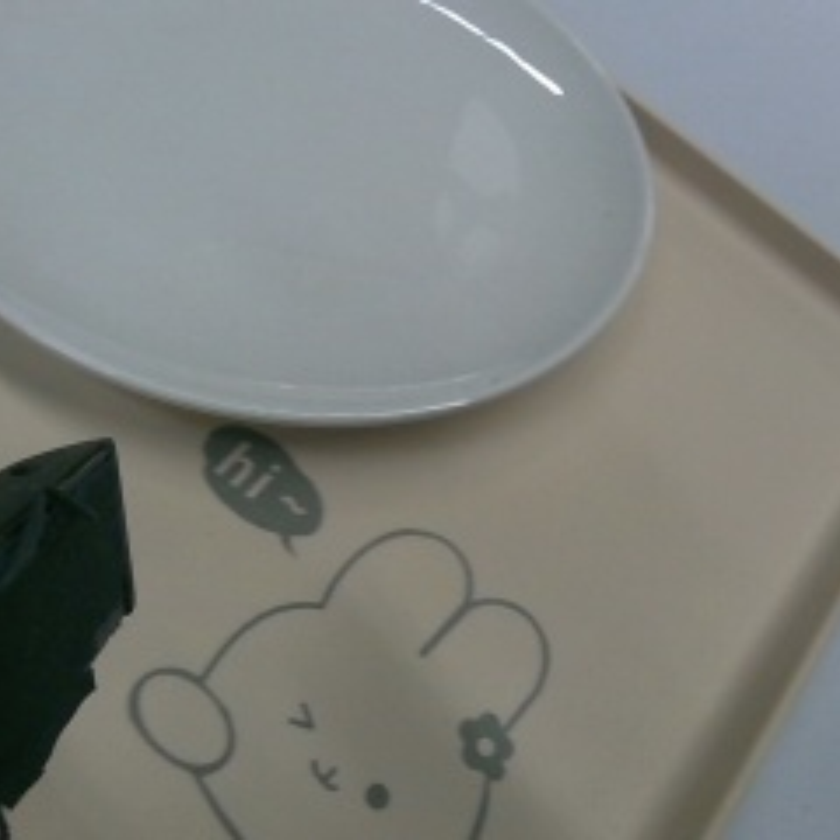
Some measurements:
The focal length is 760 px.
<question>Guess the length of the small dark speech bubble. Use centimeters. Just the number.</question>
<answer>3.2</answer>
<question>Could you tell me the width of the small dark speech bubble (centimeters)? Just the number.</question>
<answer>1.7</answer>
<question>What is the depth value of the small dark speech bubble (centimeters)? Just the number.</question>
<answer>17.0</answer>
